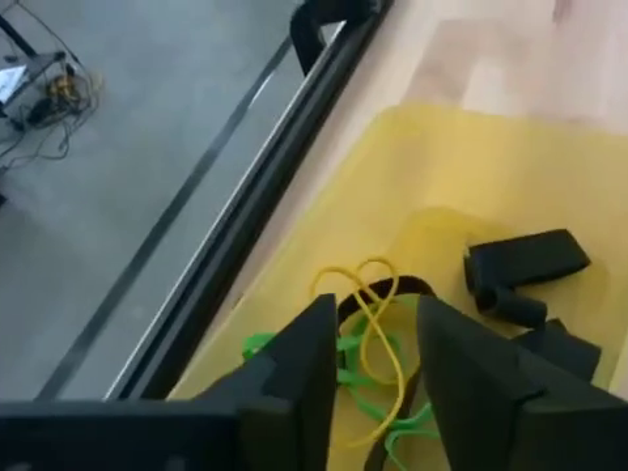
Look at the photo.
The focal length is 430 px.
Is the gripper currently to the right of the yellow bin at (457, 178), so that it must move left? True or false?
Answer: False
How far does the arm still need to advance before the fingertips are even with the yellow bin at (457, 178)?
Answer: For the fingertips to be even with the yellow bin at (457, 178), the arm must advance 0.119 meters.
